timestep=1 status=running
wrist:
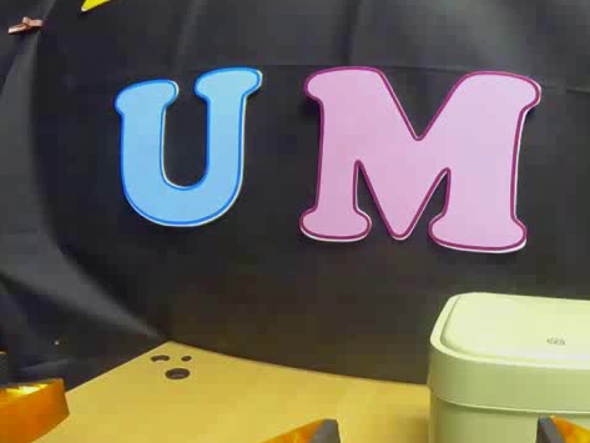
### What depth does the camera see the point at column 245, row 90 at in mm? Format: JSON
{"answer_mm": 628}

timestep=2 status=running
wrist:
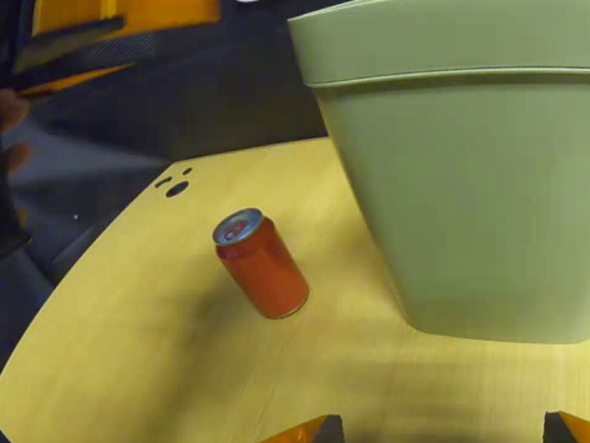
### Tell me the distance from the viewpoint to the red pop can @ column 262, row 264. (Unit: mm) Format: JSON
{"answer_mm": 365}

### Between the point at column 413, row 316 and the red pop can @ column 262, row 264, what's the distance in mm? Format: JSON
{"answer_mm": 144}

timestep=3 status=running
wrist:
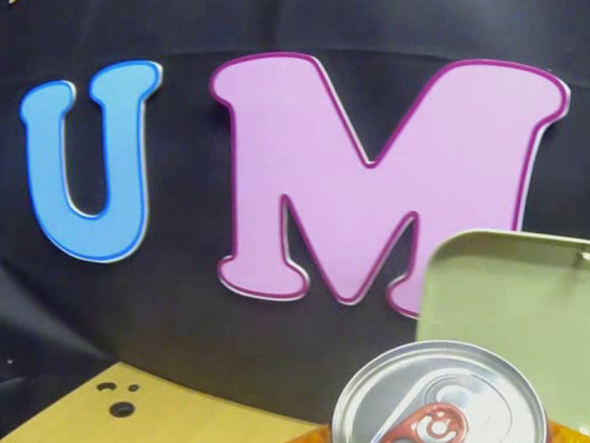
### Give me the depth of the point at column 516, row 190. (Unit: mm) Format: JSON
{"answer_mm": 314}

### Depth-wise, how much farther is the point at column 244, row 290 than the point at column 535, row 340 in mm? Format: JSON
{"answer_mm": 278}

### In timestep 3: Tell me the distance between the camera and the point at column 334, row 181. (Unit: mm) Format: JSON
{"answer_mm": 383}

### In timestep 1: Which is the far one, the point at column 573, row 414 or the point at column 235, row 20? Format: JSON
{"answer": "point at column 235, row 20"}

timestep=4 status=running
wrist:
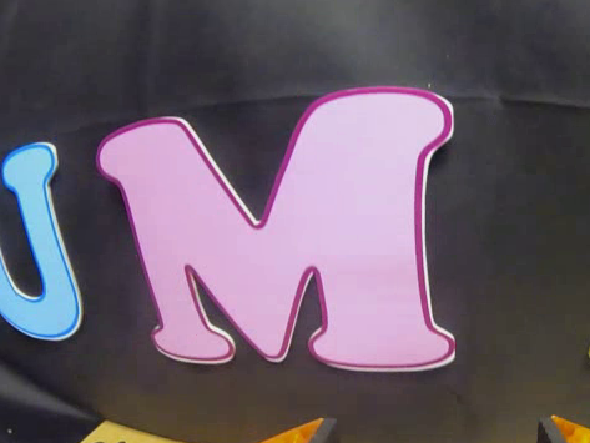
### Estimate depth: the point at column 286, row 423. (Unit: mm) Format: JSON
{"answer_mm": 467}

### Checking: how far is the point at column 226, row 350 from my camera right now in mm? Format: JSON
{"answer_mm": 431}

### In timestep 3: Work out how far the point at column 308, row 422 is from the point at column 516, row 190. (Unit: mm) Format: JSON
{"answer_mm": 539}

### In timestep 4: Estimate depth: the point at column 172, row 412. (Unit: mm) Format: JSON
{"answer_mm": 543}

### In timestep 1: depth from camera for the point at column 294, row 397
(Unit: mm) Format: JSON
{"answer_mm": 669}

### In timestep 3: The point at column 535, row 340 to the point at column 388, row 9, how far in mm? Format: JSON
{"answer_mm": 334}

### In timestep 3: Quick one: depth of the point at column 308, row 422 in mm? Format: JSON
{"answer_mm": 605}

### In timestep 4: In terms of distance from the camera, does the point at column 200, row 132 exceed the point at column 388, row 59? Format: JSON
{"answer": true}

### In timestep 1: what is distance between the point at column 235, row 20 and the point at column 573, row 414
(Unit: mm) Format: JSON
{"answer_mm": 756}

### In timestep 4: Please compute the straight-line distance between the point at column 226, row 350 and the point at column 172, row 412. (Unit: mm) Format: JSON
{"answer_mm": 232}

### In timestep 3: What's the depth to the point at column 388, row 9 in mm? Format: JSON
{"answer_mm": 317}

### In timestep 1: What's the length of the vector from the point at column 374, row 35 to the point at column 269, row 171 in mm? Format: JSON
{"answer_mm": 290}

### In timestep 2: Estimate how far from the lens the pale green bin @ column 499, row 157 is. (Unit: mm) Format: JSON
{"answer_mm": 175}

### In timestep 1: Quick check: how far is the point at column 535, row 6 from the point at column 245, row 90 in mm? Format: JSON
{"answer_mm": 470}

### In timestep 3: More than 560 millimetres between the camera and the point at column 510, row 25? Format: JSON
{"answer": false}

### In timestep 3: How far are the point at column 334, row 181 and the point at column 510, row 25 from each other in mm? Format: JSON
{"answer_mm": 231}

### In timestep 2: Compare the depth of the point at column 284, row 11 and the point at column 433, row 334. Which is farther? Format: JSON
{"answer": "point at column 284, row 11"}

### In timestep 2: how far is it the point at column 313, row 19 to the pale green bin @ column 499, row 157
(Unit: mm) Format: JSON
{"answer_mm": 120}

